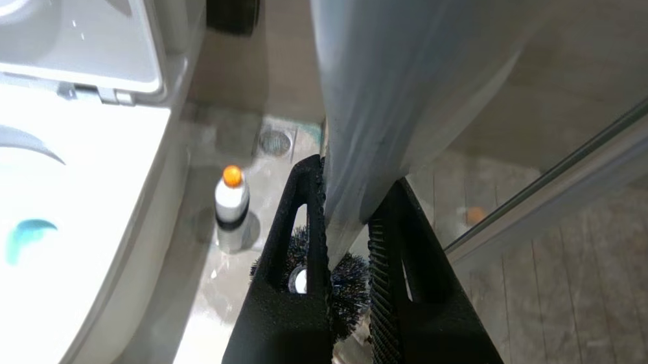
[request] The spot at pixel (190, 241) or the cleaner seen at (231, 206): which one is nearer the camera?
[reply] The cleaner seen at (231, 206)
[request] The spot at pixel (571, 24) or the spot at pixel (70, 126): which one is nearer the camera?
[reply] The spot at pixel (70, 126)
[request] The spot at pixel (196, 274) or the spot at pixel (146, 146): which one is nearer the camera?
[reply] The spot at pixel (146, 146)
[request] The spot at pixel (21, 290) or the spot at pixel (548, 139): which one is nearer the camera?
[reply] The spot at pixel (21, 290)
[request] Measure the cleaner seen at (231, 206) to the spot at pixel (190, 241), straight line.
[reply] Approx. 24.5 cm
